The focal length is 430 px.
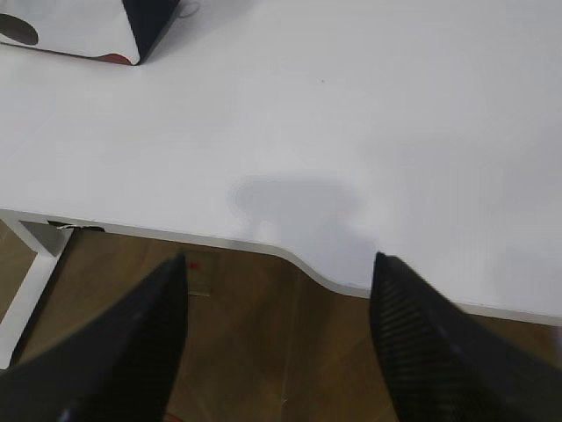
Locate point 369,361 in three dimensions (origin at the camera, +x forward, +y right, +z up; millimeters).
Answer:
(1059, 211, -407)

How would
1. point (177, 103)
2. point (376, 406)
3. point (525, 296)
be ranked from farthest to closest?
point (376, 406) → point (177, 103) → point (525, 296)

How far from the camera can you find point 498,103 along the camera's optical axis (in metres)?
0.430

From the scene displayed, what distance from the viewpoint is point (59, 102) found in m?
0.427

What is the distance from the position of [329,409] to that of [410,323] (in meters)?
1.030

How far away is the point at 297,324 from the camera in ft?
3.641

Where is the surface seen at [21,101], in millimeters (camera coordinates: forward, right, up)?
(428, -257, 92)

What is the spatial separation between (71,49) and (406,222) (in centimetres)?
37.9

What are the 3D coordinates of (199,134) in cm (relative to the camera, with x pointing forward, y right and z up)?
(40.7, -7.9, 5.8)

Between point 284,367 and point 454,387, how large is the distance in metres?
1.059

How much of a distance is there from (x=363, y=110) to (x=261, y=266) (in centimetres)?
83.5

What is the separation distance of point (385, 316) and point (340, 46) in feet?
1.367

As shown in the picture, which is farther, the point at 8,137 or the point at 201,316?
the point at 201,316

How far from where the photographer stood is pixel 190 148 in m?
0.398

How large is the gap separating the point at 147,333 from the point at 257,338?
1061 millimetres

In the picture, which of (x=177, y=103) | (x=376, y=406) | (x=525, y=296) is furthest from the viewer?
(x=376, y=406)

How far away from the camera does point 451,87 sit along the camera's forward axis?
1.450 ft

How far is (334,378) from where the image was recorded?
104.0cm

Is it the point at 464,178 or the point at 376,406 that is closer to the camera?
the point at 464,178

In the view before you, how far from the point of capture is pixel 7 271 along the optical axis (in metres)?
1.181

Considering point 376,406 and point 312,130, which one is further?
point 376,406

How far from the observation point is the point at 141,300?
0.302 ft

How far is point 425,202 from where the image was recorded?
1.207 feet
